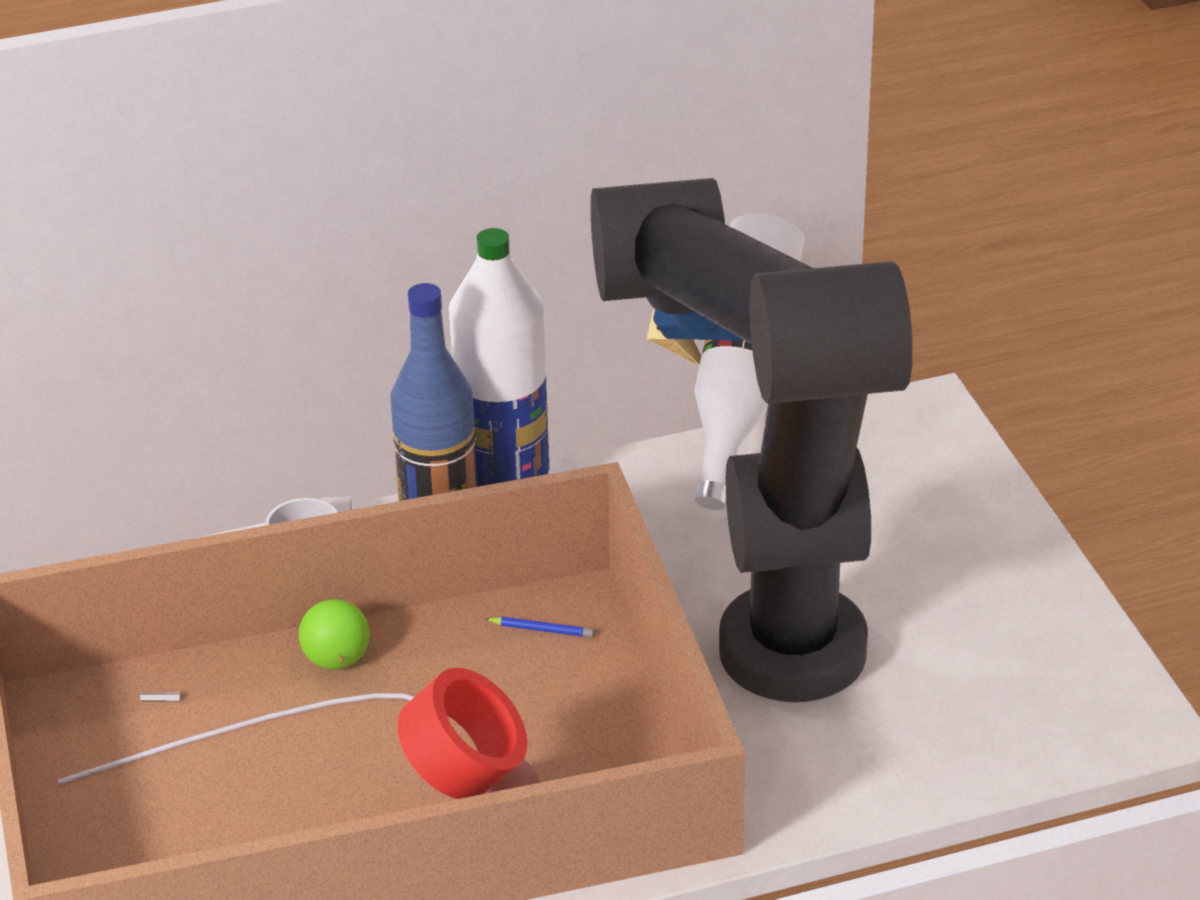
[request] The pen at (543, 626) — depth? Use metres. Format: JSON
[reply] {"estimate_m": 2.66}
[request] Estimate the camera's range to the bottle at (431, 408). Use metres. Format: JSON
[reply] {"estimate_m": 2.62}
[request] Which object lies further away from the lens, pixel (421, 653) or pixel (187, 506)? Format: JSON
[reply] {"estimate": "pixel (187, 506)"}
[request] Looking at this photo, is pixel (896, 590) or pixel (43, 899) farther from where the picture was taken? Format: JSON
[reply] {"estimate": "pixel (896, 590)"}
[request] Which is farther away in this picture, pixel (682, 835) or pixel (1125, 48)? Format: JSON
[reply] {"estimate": "pixel (1125, 48)"}
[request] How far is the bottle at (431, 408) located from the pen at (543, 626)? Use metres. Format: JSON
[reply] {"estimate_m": 0.23}
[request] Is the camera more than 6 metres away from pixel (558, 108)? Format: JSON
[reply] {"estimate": false}
